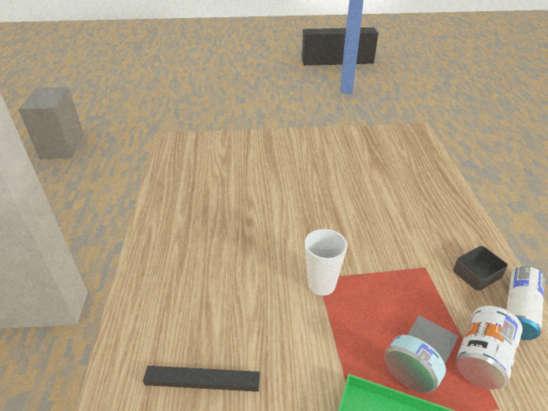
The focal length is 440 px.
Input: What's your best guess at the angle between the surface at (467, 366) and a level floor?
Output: 90 degrees
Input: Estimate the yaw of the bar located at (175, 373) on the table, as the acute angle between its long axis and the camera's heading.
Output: 86 degrees
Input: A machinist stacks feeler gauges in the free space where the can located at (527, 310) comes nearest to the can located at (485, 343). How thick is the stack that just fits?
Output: 1.2 centimetres
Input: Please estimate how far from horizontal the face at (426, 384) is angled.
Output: 90 degrees
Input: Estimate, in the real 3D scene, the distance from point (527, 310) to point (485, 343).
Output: 13.0 centimetres
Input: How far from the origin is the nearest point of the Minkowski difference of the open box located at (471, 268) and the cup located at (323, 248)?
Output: 23.3 centimetres
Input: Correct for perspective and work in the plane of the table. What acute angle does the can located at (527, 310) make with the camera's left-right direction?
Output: 62 degrees
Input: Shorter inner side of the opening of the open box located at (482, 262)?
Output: 6.0 centimetres
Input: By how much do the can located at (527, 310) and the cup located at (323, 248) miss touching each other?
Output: 28.5 centimetres
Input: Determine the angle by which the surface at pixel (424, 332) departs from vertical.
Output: 90 degrees
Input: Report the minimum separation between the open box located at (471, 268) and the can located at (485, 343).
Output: 8.7 centimetres
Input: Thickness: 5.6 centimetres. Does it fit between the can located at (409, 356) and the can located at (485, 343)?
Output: nope
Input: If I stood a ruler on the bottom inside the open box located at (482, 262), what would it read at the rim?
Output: 2.9 centimetres
